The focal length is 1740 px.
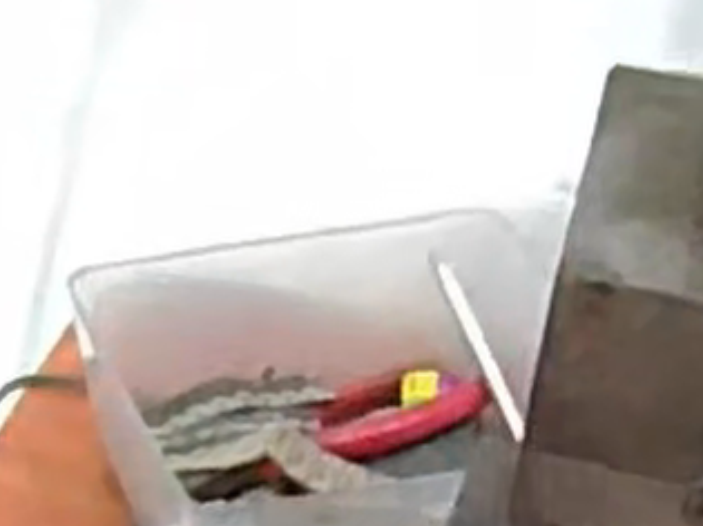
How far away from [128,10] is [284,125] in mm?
72

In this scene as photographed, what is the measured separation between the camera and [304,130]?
2.156ft

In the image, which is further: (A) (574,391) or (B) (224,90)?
(B) (224,90)

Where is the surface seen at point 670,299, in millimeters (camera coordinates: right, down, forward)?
(48, 6, 270)

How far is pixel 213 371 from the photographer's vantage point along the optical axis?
0.594 metres

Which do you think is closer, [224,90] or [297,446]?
[297,446]

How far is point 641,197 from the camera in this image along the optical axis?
29.3 centimetres

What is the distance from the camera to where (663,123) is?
12.44 inches

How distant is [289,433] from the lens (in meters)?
0.546

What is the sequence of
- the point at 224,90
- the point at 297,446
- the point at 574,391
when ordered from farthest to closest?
1. the point at 224,90
2. the point at 297,446
3. the point at 574,391

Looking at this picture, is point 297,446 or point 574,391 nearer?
point 574,391

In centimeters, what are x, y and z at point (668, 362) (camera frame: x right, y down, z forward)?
(4.9, 1.5, 27.4)

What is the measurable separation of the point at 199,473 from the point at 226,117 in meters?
0.174

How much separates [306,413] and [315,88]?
5.53 inches

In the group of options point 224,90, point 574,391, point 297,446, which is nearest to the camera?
point 574,391

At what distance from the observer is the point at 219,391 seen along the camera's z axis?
1.882 feet

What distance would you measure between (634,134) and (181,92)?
1.194 ft

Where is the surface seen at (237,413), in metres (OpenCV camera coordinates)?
(-0.037, 0.049, 0.564)

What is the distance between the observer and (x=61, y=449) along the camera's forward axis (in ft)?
1.880

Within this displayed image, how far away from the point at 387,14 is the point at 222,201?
10.0cm

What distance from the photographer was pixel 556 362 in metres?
0.278

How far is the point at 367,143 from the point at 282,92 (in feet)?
0.121

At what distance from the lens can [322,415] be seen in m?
0.564
